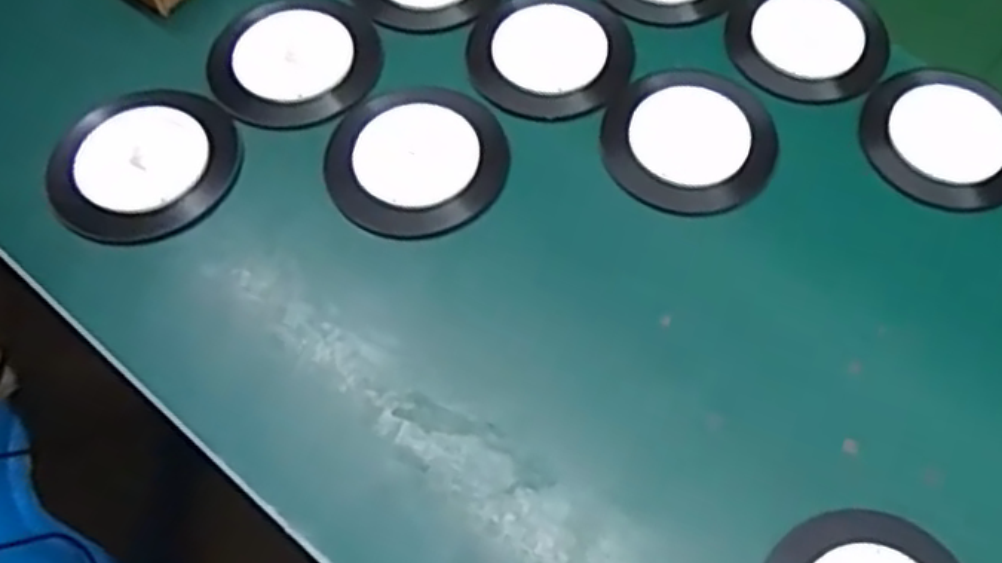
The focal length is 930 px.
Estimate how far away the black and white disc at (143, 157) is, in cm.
51.2
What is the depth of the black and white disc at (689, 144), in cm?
53.7
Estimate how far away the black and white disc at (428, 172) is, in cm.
52.3
